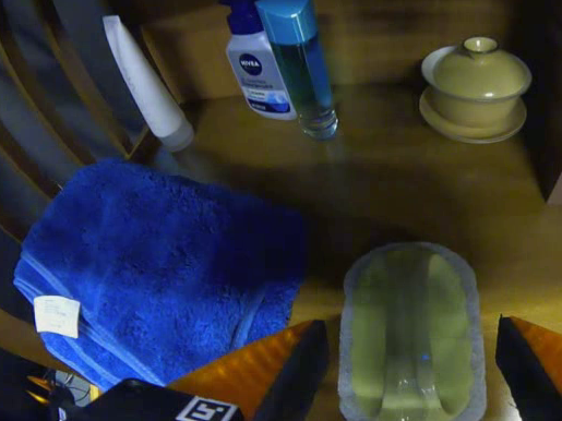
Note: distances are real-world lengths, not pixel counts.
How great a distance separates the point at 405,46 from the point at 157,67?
272 millimetres

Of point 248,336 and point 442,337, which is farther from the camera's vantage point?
point 248,336

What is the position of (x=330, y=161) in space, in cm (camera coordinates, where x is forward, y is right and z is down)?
(27.5, 3.7, -4.3)

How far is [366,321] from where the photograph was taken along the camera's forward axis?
0.538ft

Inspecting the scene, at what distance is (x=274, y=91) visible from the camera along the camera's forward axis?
294 mm

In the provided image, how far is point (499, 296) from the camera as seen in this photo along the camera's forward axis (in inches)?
6.74

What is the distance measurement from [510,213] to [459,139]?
0.079 m

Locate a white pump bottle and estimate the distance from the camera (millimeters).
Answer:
(255, 65), 274 millimeters

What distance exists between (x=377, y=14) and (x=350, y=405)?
0.315m

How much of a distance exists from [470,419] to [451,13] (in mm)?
323

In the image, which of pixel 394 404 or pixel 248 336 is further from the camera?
pixel 248 336

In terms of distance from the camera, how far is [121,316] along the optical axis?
0.181 metres

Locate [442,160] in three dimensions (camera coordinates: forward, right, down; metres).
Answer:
(0.239, 0.117, -0.042)

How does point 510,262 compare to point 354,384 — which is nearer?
point 354,384

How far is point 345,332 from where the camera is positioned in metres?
0.171

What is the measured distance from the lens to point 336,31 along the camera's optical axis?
10.86 inches

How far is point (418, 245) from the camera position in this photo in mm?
181

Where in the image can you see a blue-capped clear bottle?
[301, 65]

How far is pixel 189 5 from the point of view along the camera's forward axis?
28.4cm
